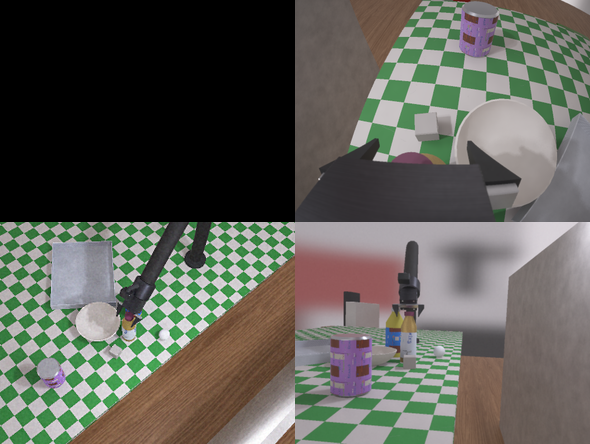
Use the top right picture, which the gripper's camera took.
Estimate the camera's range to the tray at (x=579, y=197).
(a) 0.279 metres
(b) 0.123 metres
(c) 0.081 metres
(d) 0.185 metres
(d) 0.185 metres
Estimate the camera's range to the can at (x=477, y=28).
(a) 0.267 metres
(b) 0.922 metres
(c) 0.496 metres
(a) 0.267 metres
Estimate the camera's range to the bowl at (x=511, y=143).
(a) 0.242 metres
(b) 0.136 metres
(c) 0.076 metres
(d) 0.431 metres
(a) 0.242 metres
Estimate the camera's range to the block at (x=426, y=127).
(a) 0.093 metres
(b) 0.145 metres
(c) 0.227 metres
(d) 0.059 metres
(c) 0.227 metres
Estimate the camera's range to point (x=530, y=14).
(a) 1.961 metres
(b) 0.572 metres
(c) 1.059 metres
(a) 1.961 metres
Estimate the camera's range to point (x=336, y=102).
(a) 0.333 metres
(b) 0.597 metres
(b) 0.597 metres
